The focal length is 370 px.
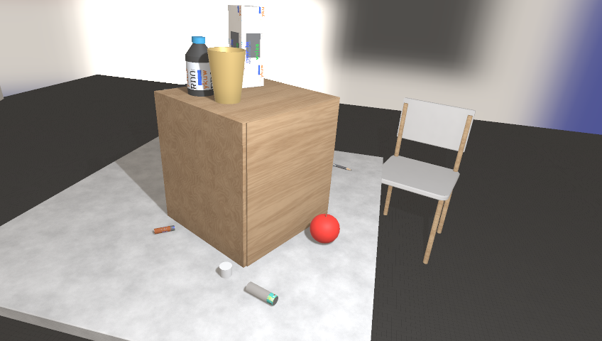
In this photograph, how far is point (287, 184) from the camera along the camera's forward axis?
2.852 feet

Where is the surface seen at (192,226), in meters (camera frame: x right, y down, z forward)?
(-0.282, 0.146, 0.947)

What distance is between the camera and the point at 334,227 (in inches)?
36.11

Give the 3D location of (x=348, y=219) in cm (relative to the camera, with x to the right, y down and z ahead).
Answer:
(13.8, 14.2, 105.8)

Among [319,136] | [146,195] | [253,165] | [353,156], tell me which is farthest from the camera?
[353,156]

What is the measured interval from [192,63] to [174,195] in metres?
0.34

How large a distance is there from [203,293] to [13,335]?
1.38 metres

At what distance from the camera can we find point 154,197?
1.10 metres

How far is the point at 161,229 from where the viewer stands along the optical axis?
938 mm

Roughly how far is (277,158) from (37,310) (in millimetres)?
551

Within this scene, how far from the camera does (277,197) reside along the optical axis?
2.798 ft

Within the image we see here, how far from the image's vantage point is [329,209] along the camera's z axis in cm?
110.4

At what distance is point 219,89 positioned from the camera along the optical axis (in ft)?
2.61

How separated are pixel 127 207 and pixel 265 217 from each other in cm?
46.1

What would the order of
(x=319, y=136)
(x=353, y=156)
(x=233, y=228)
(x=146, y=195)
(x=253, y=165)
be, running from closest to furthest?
1. (x=253, y=165)
2. (x=233, y=228)
3. (x=319, y=136)
4. (x=146, y=195)
5. (x=353, y=156)

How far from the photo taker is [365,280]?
831 mm

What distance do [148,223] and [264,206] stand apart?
1.197ft

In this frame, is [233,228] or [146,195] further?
[146,195]

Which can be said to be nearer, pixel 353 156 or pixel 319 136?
pixel 319 136

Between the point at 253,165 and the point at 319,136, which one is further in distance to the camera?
the point at 319,136

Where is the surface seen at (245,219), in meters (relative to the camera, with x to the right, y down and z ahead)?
(-0.120, 0.107, 0.797)

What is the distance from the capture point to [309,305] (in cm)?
75.6

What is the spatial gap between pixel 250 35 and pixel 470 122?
165.8 cm
